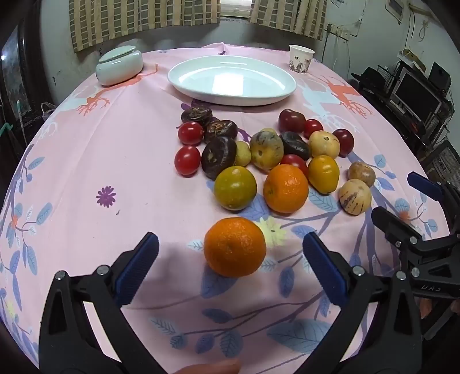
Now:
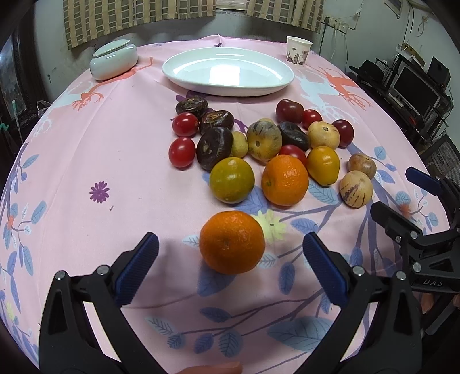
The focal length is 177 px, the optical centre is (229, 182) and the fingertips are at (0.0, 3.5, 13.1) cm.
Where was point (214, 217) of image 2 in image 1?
[218, 223]
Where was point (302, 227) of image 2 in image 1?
[302, 233]
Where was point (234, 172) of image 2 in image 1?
[237, 181]
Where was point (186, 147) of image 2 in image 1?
[191, 155]
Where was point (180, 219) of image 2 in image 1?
[184, 224]
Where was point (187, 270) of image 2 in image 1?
[191, 273]
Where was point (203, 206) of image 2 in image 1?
[207, 213]
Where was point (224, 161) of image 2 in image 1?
[228, 170]
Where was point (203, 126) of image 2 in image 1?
[208, 135]
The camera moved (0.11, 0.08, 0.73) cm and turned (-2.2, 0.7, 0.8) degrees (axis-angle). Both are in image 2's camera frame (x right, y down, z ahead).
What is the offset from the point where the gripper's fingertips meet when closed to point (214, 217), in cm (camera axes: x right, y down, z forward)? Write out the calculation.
In image 1: (218, 223)
Lens distortion: small
With the camera's turn undone = (218, 223) rotated by (2.2, -0.7, -0.8) degrees = (216, 216)
Disparity in x = 216 - 214 = 2 px, too small to triangulate
Depth ≈ 11.7 cm
Right of the camera = (x - centre x) * depth / focal length = (214 - 229) * 11.7 / 177 = -1.0 cm
Down from the camera = (y - centre y) * depth / focal length = (217 - 182) * 11.7 / 177 = 2.3 cm
Offset = (right, down, depth) - fingertips = (-1.0, 2.3, 11.7) - (0.0, 3.5, 13.1) = (-1.0, -1.2, -1.4) cm
If I closed now, would that point be between the fingertips? maybe
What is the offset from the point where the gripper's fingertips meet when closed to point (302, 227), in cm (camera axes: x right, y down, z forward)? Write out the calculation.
In image 1: (302, 233)
Lens distortion: small
With the camera's turn undone = (302, 233) rotated by (2.2, -0.7, -0.8) degrees = (299, 224)
Disparity in x = 299 - 302 = -3 px, too small to triangulate
Depth ≈ 15.1 cm
Right of the camera ≈ 6.7 cm
Down from the camera ≈ 4.1 cm
Offset = (right, down, depth) - fingertips = (6.7, 4.1, 15.1) - (0.0, 3.5, 13.1) = (6.7, 0.6, 2.0) cm
If I closed now, would that point be between the fingertips? no
